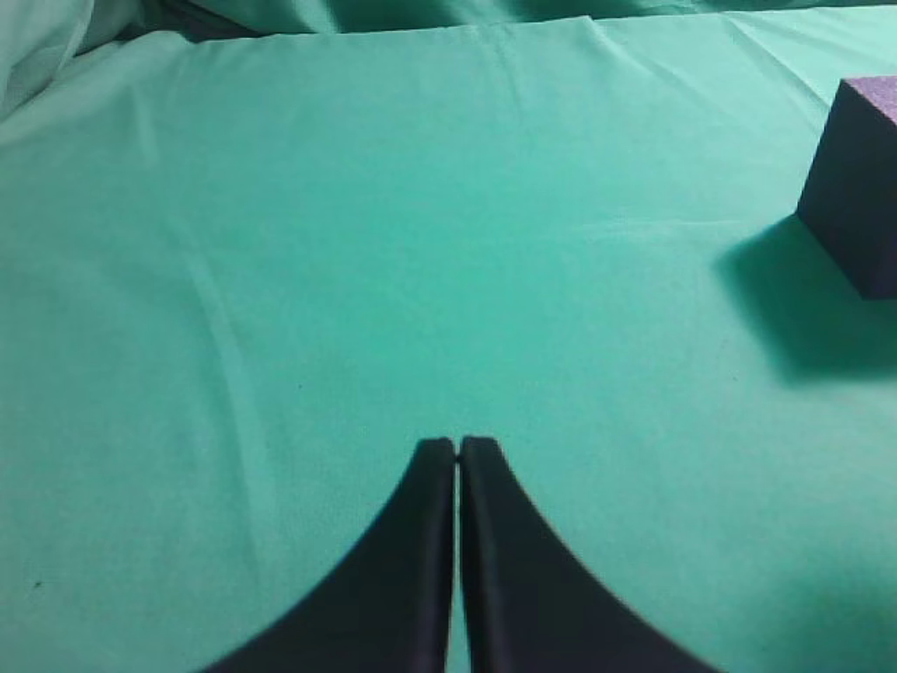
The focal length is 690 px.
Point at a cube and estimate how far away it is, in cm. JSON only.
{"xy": [858, 189], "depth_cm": 32.7}
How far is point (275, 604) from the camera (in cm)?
23.7
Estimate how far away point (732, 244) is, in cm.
36.8
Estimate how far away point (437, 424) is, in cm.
28.8
